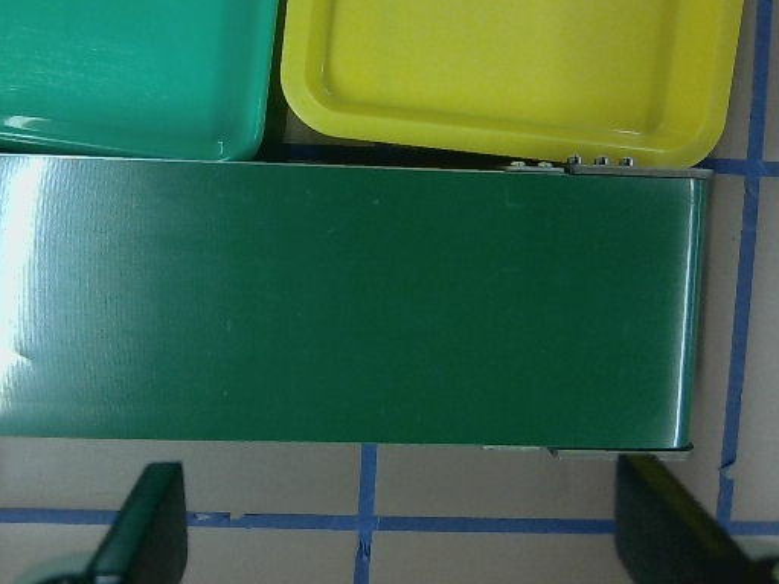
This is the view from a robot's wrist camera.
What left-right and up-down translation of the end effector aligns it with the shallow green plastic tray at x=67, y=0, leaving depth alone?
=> Left: 17.8 centimeters and up: 15.8 centimeters.
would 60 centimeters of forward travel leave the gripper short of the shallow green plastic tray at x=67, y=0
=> No.
